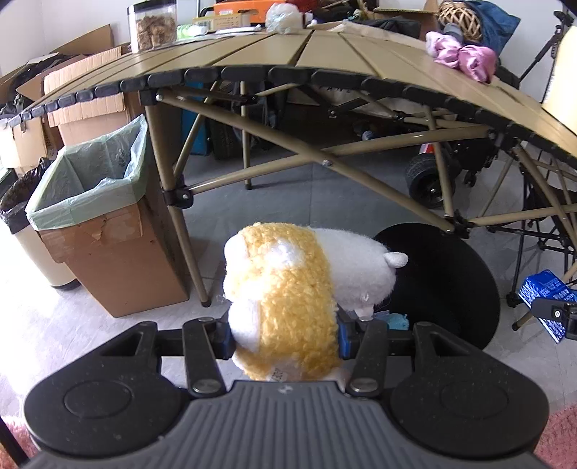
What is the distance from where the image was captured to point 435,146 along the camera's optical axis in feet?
1.245

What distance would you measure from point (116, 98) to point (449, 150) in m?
1.026

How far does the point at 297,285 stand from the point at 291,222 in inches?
25.29

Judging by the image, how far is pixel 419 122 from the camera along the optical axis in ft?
2.252

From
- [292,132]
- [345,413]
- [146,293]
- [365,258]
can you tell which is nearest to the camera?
[345,413]

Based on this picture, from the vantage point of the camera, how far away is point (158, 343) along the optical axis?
0.271 ft

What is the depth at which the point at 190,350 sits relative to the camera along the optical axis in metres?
0.076

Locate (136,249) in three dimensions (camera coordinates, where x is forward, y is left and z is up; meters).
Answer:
(0.413, 0.260, -0.013)

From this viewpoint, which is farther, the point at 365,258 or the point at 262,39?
the point at 262,39

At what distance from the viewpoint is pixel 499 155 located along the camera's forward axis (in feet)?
3.720

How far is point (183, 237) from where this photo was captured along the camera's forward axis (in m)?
0.410

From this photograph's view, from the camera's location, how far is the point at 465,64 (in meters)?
0.248

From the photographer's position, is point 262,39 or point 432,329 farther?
point 262,39

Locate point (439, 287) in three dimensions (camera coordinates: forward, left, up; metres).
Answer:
(0.417, -0.267, -0.082)

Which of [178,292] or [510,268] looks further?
[510,268]

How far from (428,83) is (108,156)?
1.903 feet

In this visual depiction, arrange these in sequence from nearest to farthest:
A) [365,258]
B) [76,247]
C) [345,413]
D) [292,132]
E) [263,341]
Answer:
[345,413], [263,341], [365,258], [76,247], [292,132]

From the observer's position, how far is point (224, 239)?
2.334ft

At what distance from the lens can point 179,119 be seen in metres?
0.867

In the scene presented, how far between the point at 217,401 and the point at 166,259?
0.460 m

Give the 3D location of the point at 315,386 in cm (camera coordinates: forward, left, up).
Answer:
(6.1, -0.7, -3.6)

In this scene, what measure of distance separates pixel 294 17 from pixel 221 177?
29.5 cm

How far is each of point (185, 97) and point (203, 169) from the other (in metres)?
0.725
